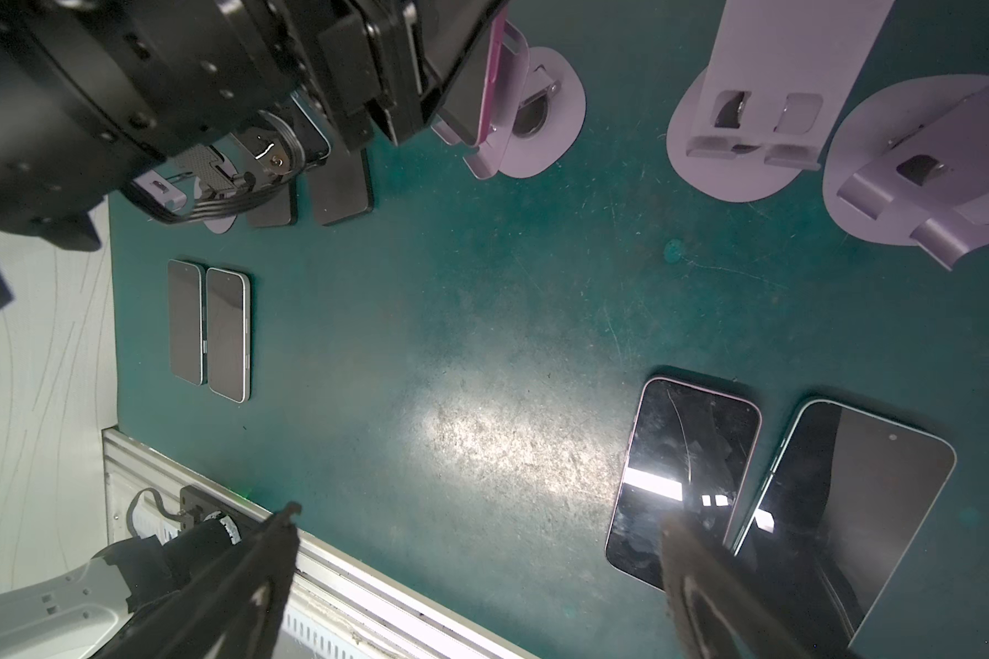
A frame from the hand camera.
State the gripper-frame displacement from the fingertips to the lilac stand located at <559, 86>. Answer: Approximately 6.3 cm right, 10.7 cm up and 25.2 cm forward.
